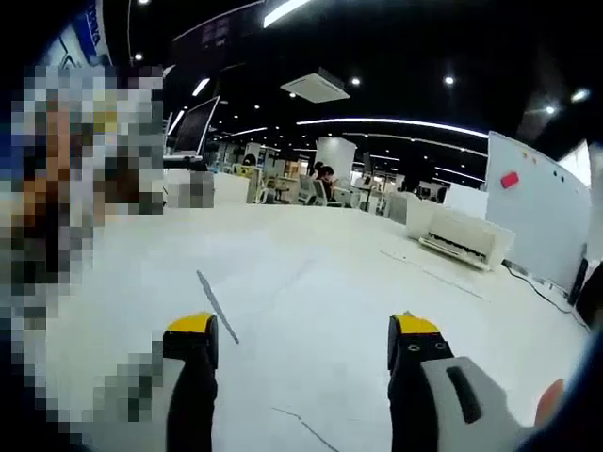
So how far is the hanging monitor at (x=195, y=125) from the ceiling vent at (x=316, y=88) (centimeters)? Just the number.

300.4

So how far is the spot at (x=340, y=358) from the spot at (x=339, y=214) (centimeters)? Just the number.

72.2

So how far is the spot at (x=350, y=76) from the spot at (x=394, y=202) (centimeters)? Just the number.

229.2

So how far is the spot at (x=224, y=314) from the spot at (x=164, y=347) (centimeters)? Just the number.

9.7

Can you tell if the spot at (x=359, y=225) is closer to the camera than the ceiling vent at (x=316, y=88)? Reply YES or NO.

YES

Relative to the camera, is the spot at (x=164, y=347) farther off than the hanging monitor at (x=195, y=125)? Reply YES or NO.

NO

